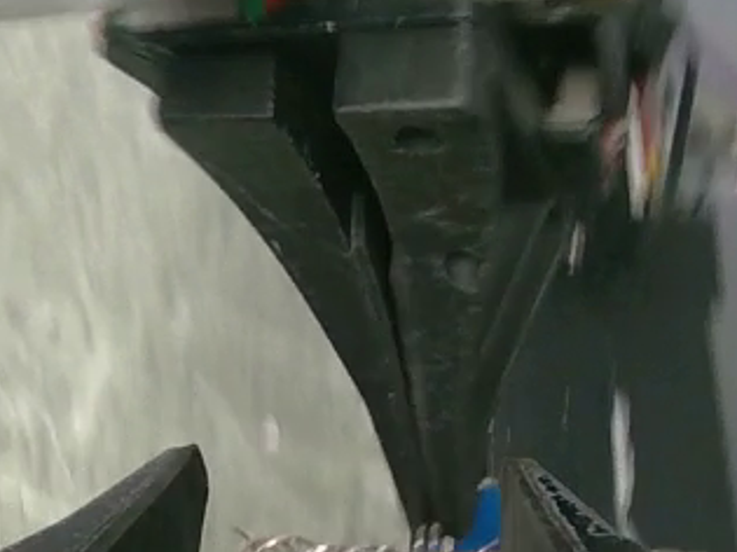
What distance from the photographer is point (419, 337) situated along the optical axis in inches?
6.65

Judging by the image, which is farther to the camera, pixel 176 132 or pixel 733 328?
pixel 733 328

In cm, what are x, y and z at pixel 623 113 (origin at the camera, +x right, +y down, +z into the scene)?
(4.7, -3.0, 17.3)

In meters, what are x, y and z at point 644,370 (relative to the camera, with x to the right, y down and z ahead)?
(0.139, 0.048, 0.455)

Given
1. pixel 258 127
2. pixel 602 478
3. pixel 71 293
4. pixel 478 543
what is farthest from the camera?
pixel 71 293

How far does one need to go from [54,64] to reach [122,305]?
19.5cm

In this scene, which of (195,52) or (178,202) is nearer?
(195,52)

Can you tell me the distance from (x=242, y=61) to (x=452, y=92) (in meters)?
0.03

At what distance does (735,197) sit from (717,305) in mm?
71

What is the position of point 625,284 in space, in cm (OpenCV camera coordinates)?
(13.6, 0.5, 48.2)

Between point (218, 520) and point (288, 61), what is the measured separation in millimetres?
341

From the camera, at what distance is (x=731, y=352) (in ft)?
1.50

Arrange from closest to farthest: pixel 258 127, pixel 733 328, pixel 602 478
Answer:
1. pixel 258 127
2. pixel 602 478
3. pixel 733 328

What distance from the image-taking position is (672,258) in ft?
1.60

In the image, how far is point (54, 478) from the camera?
0.46 meters

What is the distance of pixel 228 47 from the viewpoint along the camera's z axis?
5.33 inches

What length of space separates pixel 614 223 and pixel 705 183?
6.0cm

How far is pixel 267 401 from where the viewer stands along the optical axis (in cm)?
46.8

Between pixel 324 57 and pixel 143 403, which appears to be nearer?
pixel 324 57

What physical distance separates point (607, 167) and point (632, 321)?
298 mm

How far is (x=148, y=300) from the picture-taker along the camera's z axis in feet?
1.66

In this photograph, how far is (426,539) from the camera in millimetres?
204

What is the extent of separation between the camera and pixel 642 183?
0.51 metres
